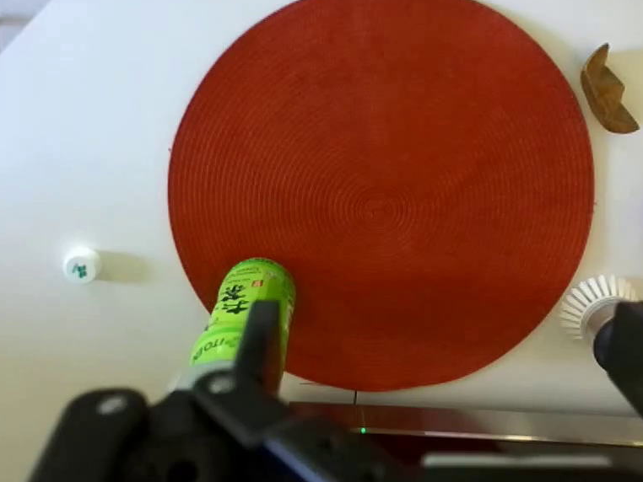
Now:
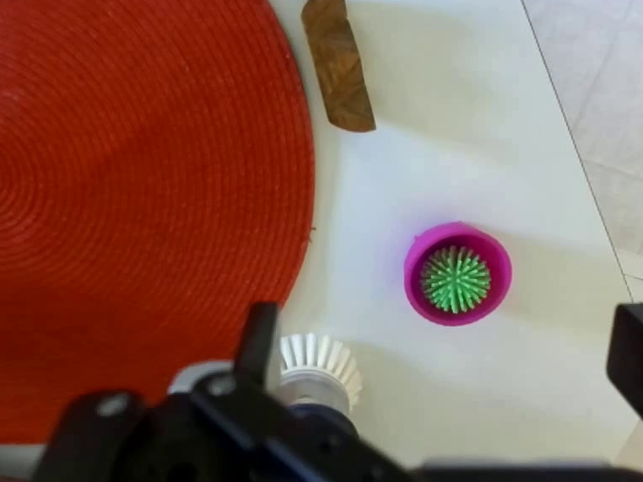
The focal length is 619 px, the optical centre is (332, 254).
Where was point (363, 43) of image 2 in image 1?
[617, 77]
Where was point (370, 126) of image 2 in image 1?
[636, 128]
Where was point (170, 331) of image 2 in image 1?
[504, 292]
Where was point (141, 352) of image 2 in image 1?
[486, 310]
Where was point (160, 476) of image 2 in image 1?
on the gripper
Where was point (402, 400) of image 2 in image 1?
out of view
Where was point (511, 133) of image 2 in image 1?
out of view
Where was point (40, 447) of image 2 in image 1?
[422, 388]
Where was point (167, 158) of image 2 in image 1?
[497, 177]
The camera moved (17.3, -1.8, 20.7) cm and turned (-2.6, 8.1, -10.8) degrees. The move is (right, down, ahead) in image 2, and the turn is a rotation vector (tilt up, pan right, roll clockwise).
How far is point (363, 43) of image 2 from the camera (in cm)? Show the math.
Same point in image 1: (617, 77)
Lens distortion: small
With the camera's turn undone = (617, 77) rotated by (2.6, -8.1, 10.8) degrees = (549, 104)
Disparity in x = 549 - 363 = 186 px
Pixels from centre = 549 - 332 = 217 px
Depth = (focal length * move right - pixels from centre * move ahead) / disparity = (619 * 17.3 - 217 * 20.7) / 186 = (10708.7 - 4491.9) / 186 = 6216.8 / 186 = 33.4 cm
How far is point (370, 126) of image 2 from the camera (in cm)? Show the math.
Same point in image 1: (636, 128)
Lens distortion: small
With the camera's turn undone = (636, 128) rotated by (2.6, -8.1, 10.8) degrees = (556, 155)
Disparity in x = 556 - 370 = 186 px
Pixels from centre = 556 - 332 = 224 px
Depth = (focal length * move right - pixels from centre * move ahead) / disparity = (619 * 17.3 - 224 * 20.7) / 186 = (10708.7 - 4636.8) / 186 = 6071.9 / 186 = 32.6 cm
